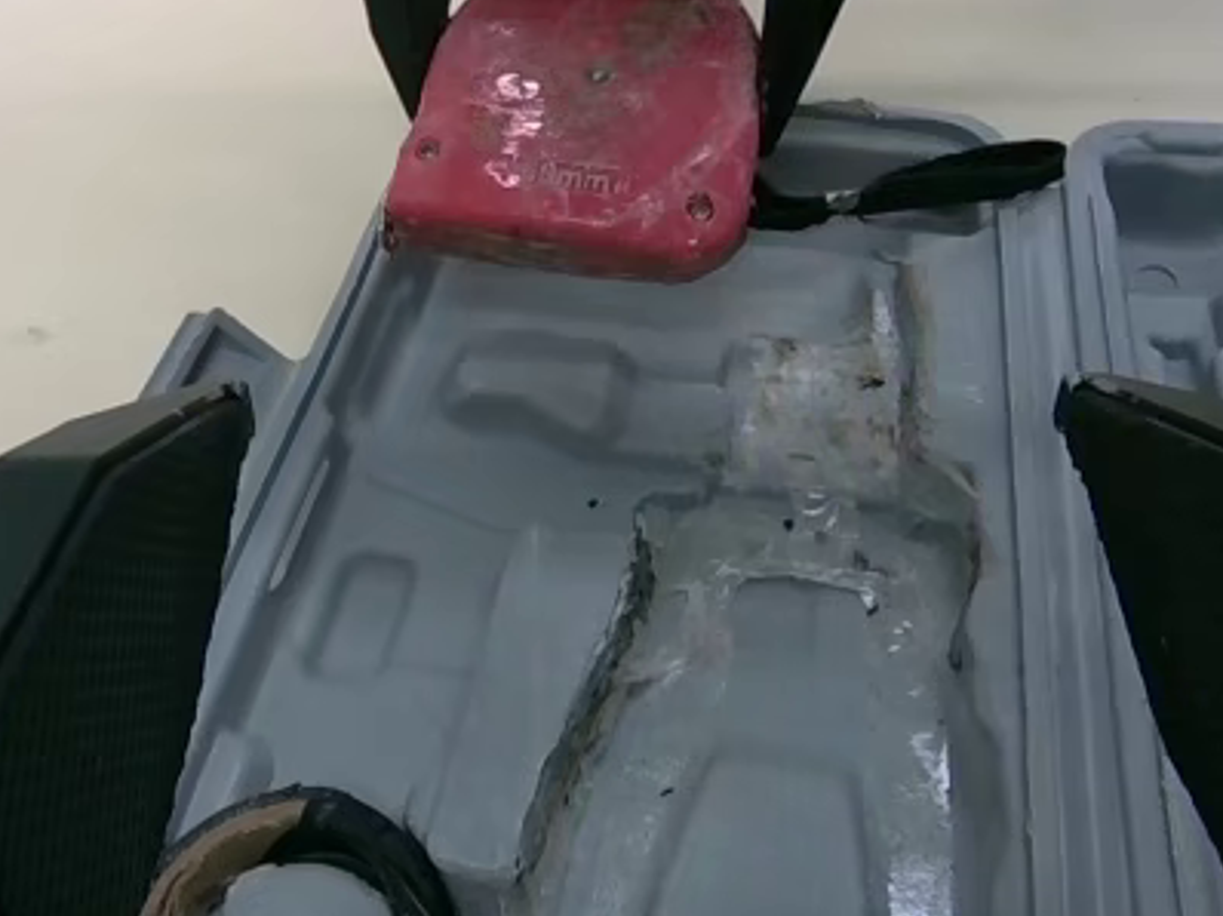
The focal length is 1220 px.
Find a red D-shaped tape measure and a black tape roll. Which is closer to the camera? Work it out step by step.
Red D-shaped tape measure: at (576, 124), depth ≈ 19.6 cm
Black tape roll: at (311, 816), depth ≈ 16.2 cm
Comparison: 16.2 < 19.6
Closer: black tape roll
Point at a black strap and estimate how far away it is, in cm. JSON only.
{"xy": [935, 179], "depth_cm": 22.3}
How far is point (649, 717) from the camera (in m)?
0.174
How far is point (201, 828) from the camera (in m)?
0.164
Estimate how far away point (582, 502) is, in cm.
20.1
